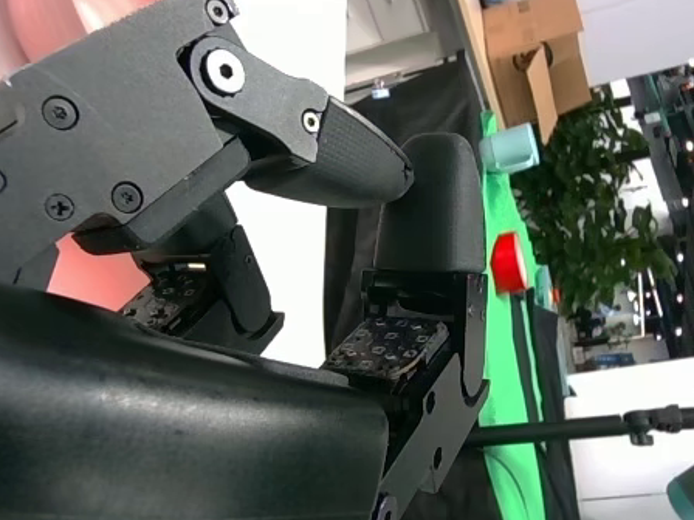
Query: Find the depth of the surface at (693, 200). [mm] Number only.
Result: 4563
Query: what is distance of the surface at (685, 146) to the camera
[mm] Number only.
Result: 4641
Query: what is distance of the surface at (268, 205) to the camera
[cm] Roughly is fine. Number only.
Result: 53
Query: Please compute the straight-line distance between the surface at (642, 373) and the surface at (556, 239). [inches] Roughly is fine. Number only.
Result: 41
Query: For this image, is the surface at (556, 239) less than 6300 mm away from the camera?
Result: Yes
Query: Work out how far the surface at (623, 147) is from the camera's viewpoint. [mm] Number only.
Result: 3711
